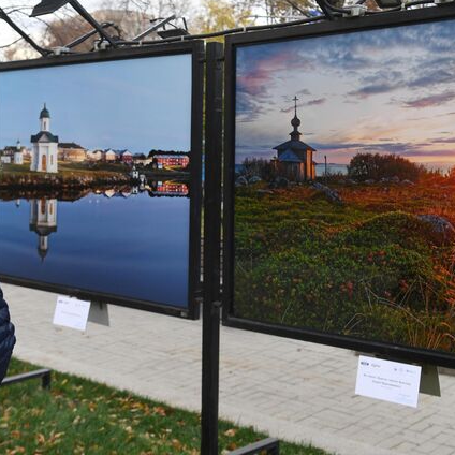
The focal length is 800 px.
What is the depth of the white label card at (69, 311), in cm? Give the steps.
Endpoints: (53, 310), (88, 317)
Actual size ≈ 23.2 cm
Size in pixels = √((88 − 53)² + (317 − 310)²) = 36 px
Depth = focal length × actual size ÷ size in pixels = 800 × 23.2 ÷ 36 = 515.6 cm
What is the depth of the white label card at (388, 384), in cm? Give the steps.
Endpoints: (355, 375), (419, 388)
Actual size ≈ 30.7 cm
Size in pixels = √((419 − 355)² + (388 − 375)²) = 65 px
Depth = focal length × actual size ÷ size in pixels = 800 × 30.7 ÷ 65 = 377.8 cm
